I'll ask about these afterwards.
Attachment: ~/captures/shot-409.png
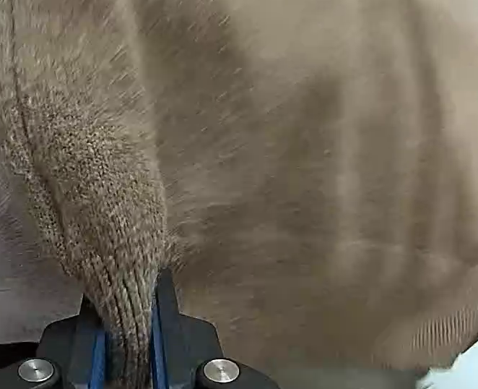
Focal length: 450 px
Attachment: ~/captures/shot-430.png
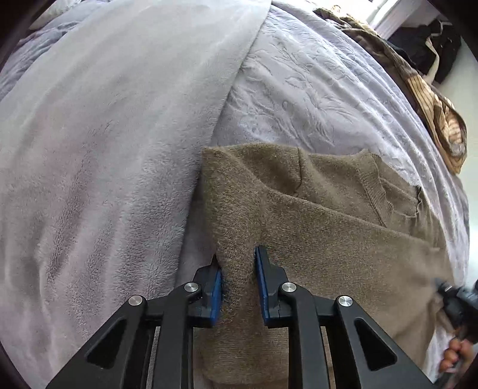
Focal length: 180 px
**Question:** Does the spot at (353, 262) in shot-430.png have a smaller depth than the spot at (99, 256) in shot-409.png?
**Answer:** No

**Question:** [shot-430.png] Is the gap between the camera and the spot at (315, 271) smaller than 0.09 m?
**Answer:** No

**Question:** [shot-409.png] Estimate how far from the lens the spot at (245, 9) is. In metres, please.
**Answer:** 0.174 m

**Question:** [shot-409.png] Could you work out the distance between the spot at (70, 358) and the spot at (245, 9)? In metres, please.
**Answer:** 0.147 m

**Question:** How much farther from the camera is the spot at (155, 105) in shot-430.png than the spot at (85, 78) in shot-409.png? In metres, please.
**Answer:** 0.022 m

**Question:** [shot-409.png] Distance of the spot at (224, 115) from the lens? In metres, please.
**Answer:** 0.172 m

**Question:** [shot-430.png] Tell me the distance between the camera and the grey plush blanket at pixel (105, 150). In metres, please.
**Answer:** 0.112 m

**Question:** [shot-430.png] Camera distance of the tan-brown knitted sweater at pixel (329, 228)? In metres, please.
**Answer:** 0.141 m

